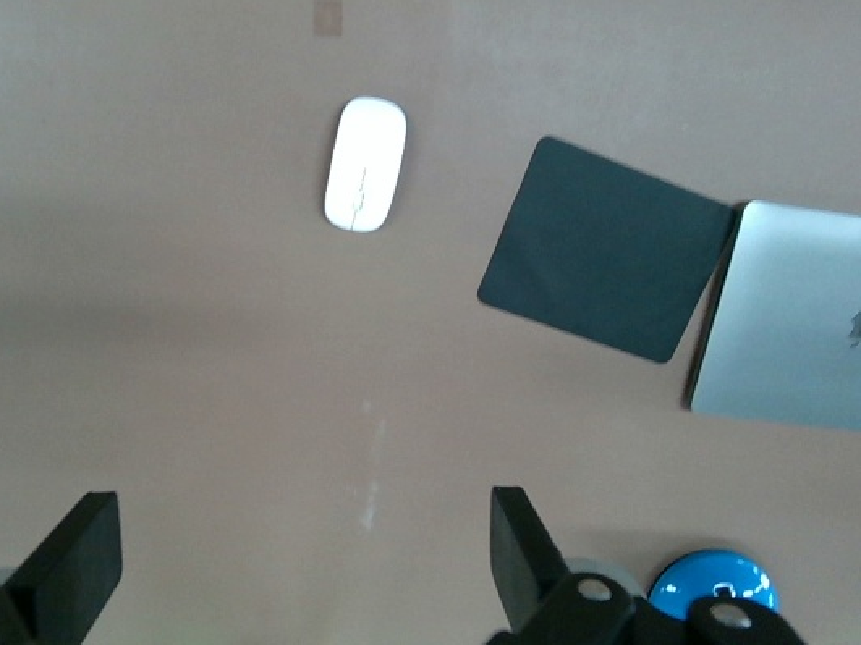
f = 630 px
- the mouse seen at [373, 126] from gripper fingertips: 40 cm
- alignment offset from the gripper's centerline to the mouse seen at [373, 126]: right by 3 cm / up by 14 cm
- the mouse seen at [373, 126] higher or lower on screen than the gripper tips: higher
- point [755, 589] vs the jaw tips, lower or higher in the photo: lower
